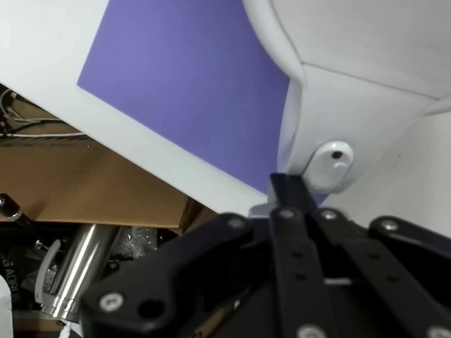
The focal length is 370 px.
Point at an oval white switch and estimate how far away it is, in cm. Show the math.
Location: (331, 162)
Opposite edges: (310, 158), (346, 174)
Apparent span = √((346 - 310)² + (174 - 158)²) = 39 px
Real span ≈ 1.8 cm
Depth = focal length × real span / apparent span = 370 × 1.8 / 39 = 17.1 cm
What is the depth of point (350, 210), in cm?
36.2
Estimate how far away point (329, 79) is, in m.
0.135
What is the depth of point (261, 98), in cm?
32.4
